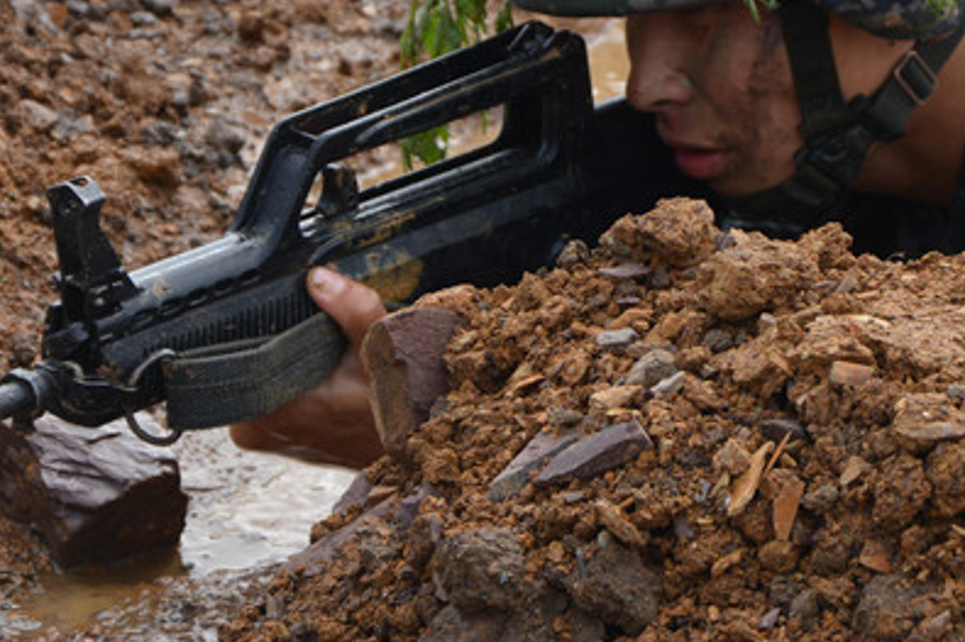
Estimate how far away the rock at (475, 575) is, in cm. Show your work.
Opposite edges: (436, 570), (526, 570)
Actual span ~ 10.5 cm
Span in the image = 526 - 436 = 90 px
Focal length ~ 2150 px
Distance from the camera = focal length * actual span / span in the image = 2150 * 10.5 / 90 = 250.8 cm
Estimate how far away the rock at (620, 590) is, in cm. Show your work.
Opposite edges: (576, 563), (658, 609)
Actual span ~ 10.8 cm
Span in the image = sqrt((658 - 576)**2 + (609 - 563)**2) = 94 px
Distance from the camera = focal length * actual span / span in the image = 2150 * 10.8 / 94 = 247.0 cm
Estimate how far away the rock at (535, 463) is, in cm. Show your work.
Opposite edges: (492, 501), (567, 429)
Actual span ~ 12.7 cm
Span in the image = sqrt((567 - 492)**2 + (501 - 429)**2) = 104 px
Distance from the camera = focal length * actual span / span in the image = 2150 * 12.7 / 104 = 262.5 cm
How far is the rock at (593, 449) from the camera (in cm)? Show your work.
Opposite edges: (534, 484), (646, 432)
Actual span ~ 14.7 cm
Span in the image = sqrt((646 - 534)**2 + (484 - 432)**2) = 123 px
Distance from the camera = focal length * actual span / span in the image = 2150 * 14.7 / 123 = 257.0 cm
